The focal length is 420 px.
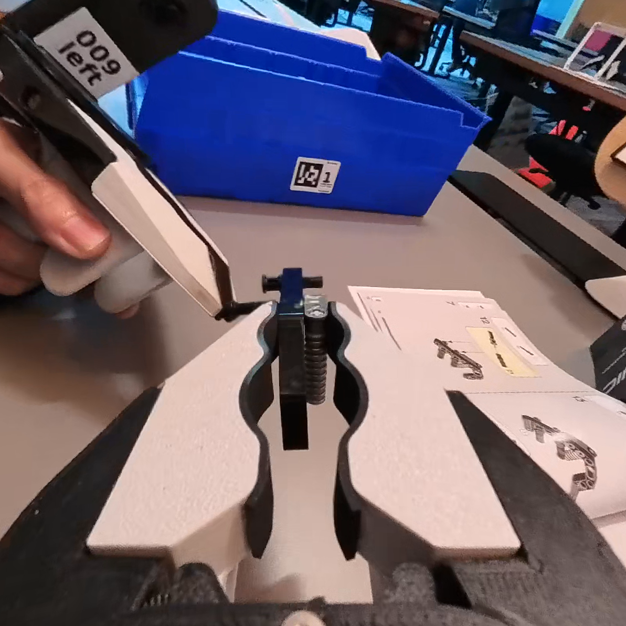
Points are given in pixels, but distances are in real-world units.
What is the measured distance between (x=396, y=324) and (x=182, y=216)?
6.41 inches

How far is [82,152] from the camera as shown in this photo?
0.155m

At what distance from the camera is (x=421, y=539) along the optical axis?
0.204 feet

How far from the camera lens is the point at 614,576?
0.058 meters

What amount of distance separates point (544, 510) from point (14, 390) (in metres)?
0.207

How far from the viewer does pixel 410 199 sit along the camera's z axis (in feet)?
1.406

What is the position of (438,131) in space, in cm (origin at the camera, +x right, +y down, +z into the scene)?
(10.8, -15.3, 38.1)

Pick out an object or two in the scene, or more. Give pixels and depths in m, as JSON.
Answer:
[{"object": "blue bin", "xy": [290, 135], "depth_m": 0.343}]

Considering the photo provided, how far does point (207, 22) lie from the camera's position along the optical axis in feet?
0.726

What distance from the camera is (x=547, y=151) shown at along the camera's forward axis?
2048mm

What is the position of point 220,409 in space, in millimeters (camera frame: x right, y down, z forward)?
(-19, 21, 86)

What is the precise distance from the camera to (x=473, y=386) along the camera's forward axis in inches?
9.80

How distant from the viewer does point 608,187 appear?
14.76 inches

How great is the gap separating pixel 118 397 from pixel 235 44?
16.37 inches
